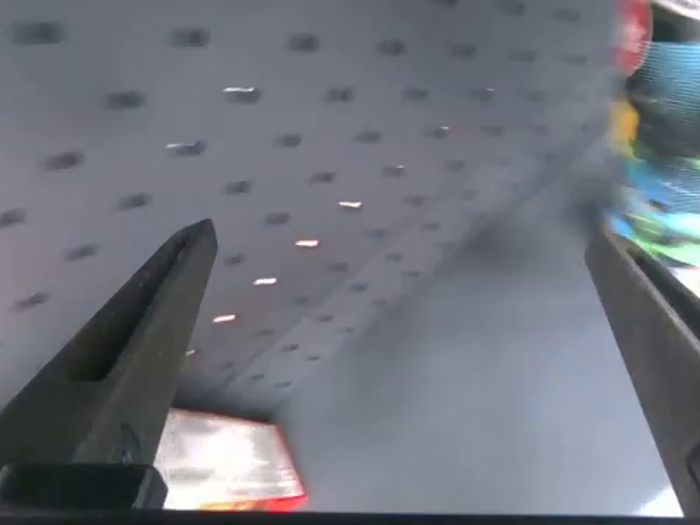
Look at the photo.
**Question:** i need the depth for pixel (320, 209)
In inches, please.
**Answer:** The camera is 7.8 in from pixel (320, 209).

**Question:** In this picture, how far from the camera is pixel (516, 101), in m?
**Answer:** I'd estimate 0.217 m.

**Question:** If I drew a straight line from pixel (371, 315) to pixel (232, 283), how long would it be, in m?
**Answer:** Straight line: 0.097 m.

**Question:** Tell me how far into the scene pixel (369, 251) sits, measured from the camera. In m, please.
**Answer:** Estimated at 0.235 m.

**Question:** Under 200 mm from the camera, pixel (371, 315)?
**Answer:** no

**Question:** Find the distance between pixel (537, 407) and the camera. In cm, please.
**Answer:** Maybe 22.5 cm.

